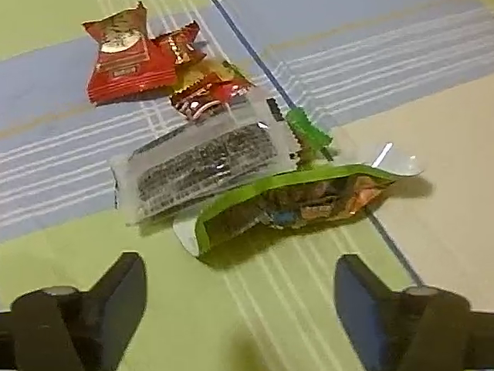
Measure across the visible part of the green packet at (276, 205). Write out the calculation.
Physical size: about 11.9 cm
Endpoints: (175, 232), (419, 168)
Size in pixels = sqrt((419 - 175)^2 + (232 - 168)^2) = 252 px
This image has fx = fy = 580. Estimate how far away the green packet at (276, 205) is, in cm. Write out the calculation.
Depth = focal length * physical size / size in pixels = 580 * 11.9 / 252 = 27.4 cm
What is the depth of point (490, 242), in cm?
24.9
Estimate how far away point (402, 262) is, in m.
0.247
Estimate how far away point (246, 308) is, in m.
0.235
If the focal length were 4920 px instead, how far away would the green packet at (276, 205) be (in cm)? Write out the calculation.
Depth = focal length * physical size / size in pixels = 4920 * 11.9 / 252 = 232.3 cm
